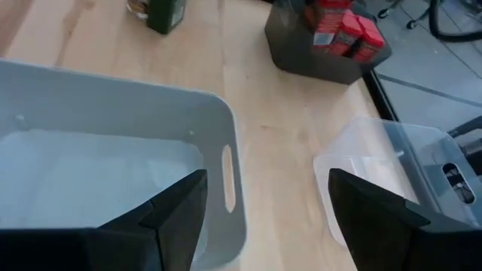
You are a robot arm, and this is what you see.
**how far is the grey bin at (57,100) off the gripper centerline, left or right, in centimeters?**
For the fingers to line up with the grey bin at (57,100), the hand should shift 16.0cm to the left.

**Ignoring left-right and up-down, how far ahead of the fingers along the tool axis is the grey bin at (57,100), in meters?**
The forward distance from the fingertips along the approach axis to the grey bin at (57,100) is 0.096m.

